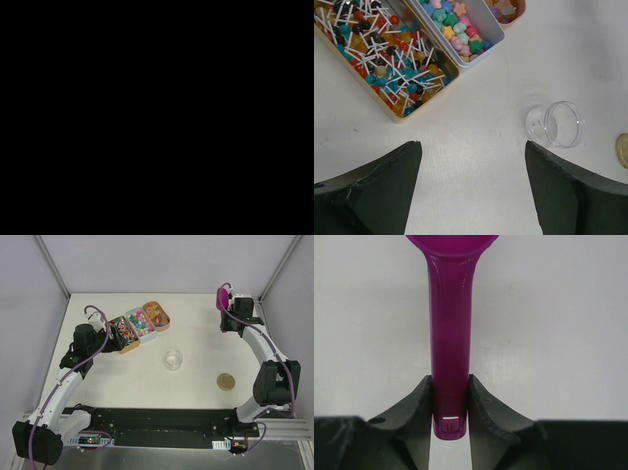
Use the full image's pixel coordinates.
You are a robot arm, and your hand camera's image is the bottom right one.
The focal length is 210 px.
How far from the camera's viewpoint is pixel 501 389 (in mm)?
294

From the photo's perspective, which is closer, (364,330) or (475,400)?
(475,400)

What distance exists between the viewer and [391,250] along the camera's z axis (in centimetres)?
27.9

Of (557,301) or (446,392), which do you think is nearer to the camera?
(446,392)

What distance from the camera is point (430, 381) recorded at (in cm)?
12.9

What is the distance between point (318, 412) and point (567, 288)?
0.39m

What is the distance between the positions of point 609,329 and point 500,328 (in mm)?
144

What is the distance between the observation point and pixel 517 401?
29.6 cm

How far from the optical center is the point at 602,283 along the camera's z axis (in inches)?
11.43

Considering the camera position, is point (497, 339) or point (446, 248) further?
point (497, 339)

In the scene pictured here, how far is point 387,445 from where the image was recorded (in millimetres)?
47

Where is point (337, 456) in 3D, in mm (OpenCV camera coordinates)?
(-19, 15, 29)

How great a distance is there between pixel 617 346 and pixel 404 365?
0.942 feet

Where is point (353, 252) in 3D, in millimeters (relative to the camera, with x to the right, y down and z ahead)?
(-162, -138, 278)

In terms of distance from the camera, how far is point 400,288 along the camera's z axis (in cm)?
28.3

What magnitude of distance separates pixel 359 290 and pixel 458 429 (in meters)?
0.25

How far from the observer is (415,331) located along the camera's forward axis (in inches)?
11.27
